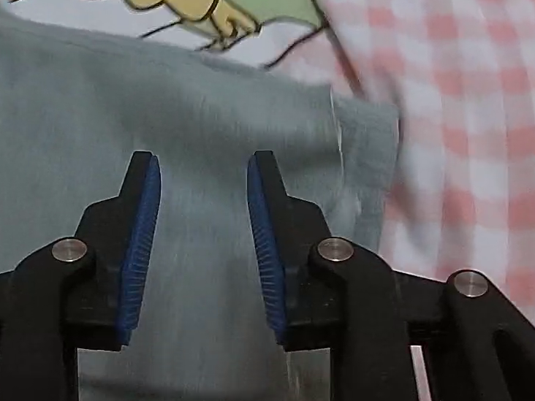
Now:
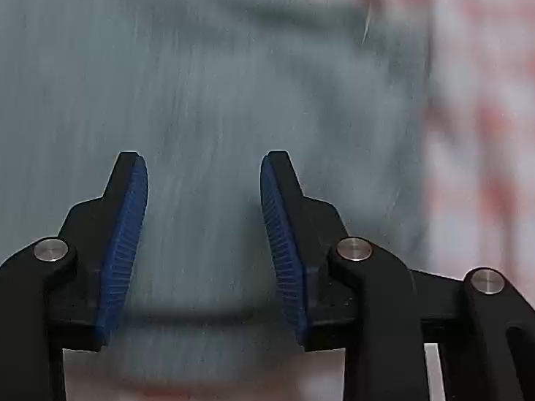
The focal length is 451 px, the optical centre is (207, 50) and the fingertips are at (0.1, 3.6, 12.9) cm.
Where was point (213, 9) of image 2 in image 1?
[188, 89]
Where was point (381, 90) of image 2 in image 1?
[348, 172]
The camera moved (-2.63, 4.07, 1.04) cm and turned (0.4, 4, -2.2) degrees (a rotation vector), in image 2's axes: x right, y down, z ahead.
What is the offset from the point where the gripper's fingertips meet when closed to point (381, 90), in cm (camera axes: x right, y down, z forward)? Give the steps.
Match in image 1: (348, 172)
Lens distortion: too large to triangulate
Depth ~ 14.6 cm
Right of the camera ~ 6.0 cm
Down from the camera ~ 1.4 cm
From the fingertips = (right, down, depth) - fingertips = (6.0, 1.4, 14.6) - (0.1, 3.6, 12.9) = (5.9, -2.2, 1.7) cm
Is that point where the fingertips would close? no
